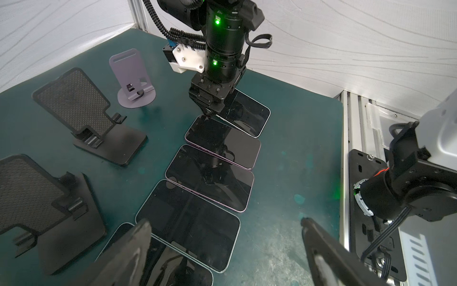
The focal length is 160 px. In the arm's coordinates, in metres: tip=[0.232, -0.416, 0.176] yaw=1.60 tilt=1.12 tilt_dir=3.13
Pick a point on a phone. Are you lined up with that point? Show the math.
Phone: pixel (221, 140)
Going straight down, the gripper lands at: (213, 252)
Offset right in the image ≈ 0.009 m
Offset up in the image ≈ 0.178 m
Image right, in the arm's axes = (cos(yaw), sin(yaw)) = (cos(1.60), sin(1.60)) = (-0.029, 1.000)
Image up, in the arm's axes = (-sin(yaw), cos(yaw)) = (-1.000, -0.029)
Move = offset right × image right + offset up × image up = 0.009 × (-0.029, 1.000) + 0.178 × (-1.000, -0.029) = (-0.178, 0.004) m
Target = tip + move = (0.232, -0.416) + (-0.178, 0.004) = (0.054, -0.412) m
Distance to move = √((-0.178)² + 0.004²) = 0.178 m
Lined up (within 0.02 m)? 0.178 ≥ 0.02, so no
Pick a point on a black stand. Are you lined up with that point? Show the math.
Black stand: pixel (70, 97)
Going straight down, the gripper lands at: (213, 252)
Offset right in the image ≈ -0.211 m
Offset up in the image ≈ 0.162 m
Image right, in the arm's axes = (cos(yaw), sin(yaw)) = (cos(1.60), sin(1.60)) = (-0.029, 1.000)
Image up, in the arm's axes = (-sin(yaw), cos(yaw)) = (-1.000, -0.029)
Move = offset right × image right + offset up × image up = -0.211 × (-0.029, 1.000) + 0.162 × (-1.000, -0.029) = (-0.156, -0.216) m
Target = tip + move = (0.232, -0.416) + (-0.156, -0.216) = (0.076, -0.632) m
Distance to move = √((-0.156)² + (-0.216)²) = 0.266 m
Lined up (within 0.02 m)? 0.266 ≥ 0.02, so no
